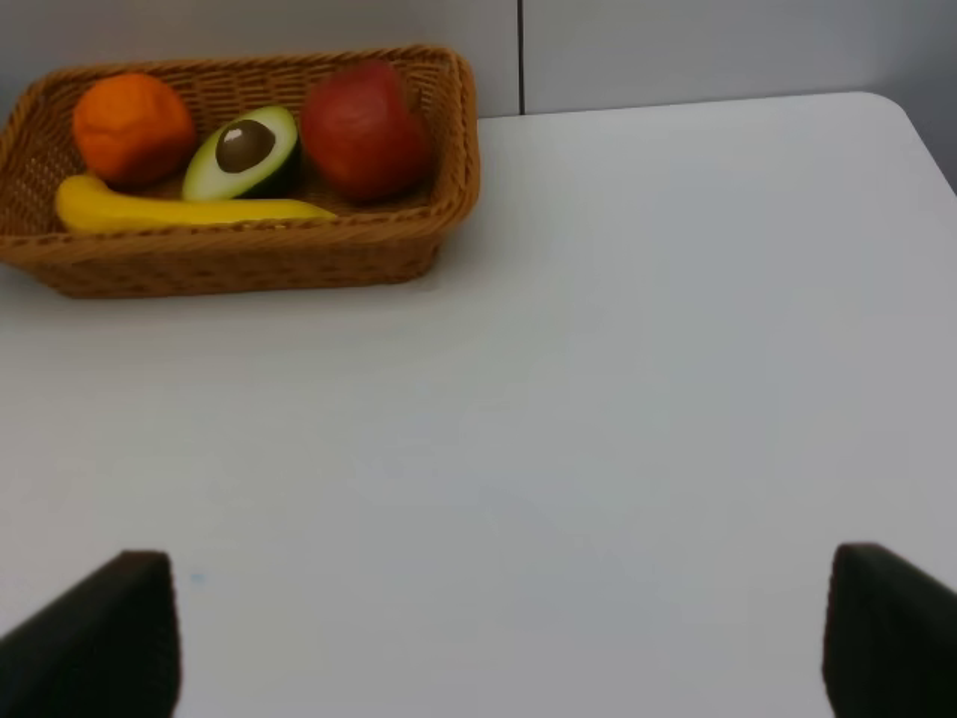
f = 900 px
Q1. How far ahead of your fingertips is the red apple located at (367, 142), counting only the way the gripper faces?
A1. 44.4 centimetres.

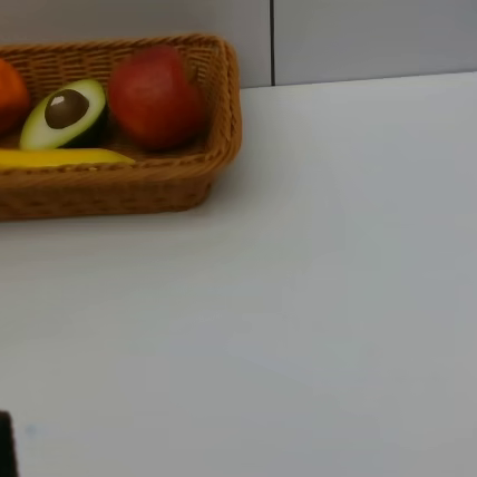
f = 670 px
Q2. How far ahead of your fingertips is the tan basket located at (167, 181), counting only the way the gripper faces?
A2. 37.6 centimetres.

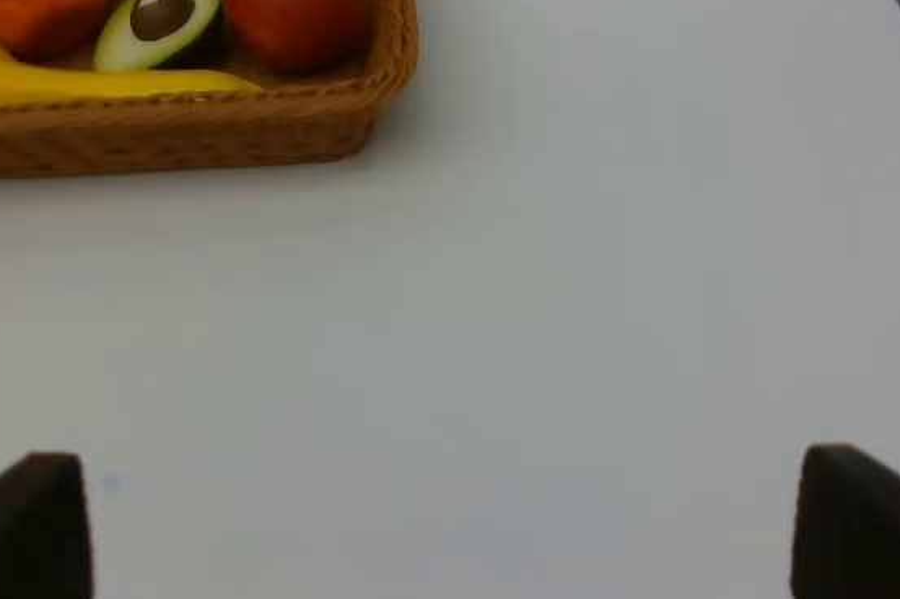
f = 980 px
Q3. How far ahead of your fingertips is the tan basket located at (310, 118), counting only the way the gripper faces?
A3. 37.6 centimetres.

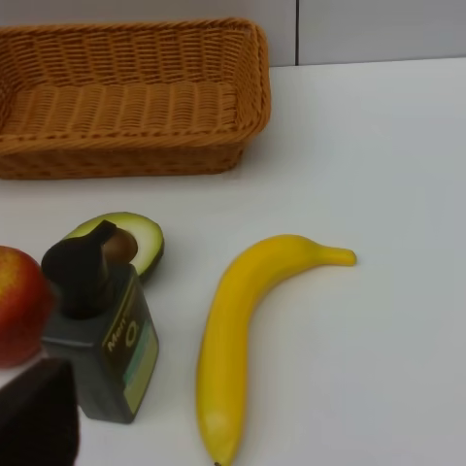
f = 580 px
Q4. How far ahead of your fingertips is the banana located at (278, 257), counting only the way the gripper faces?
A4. 31.1 centimetres.

